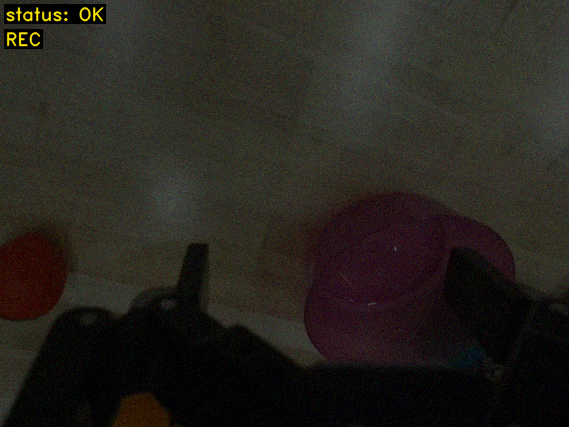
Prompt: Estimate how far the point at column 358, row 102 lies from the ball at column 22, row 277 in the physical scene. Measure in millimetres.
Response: Around 197 millimeters.

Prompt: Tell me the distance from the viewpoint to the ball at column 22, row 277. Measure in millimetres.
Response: Around 214 millimeters.

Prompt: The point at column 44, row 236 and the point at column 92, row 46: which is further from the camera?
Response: The point at column 44, row 236.

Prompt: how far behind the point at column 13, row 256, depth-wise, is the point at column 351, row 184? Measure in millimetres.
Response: Around 42 millimeters.

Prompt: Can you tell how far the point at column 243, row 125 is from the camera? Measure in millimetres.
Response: Around 229 millimeters.

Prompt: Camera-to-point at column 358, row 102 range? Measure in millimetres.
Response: Around 232 millimeters.

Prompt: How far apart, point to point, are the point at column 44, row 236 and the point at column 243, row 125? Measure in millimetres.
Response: Around 134 millimeters.

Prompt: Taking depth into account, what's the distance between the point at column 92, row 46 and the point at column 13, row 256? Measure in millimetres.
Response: Around 115 millimeters.

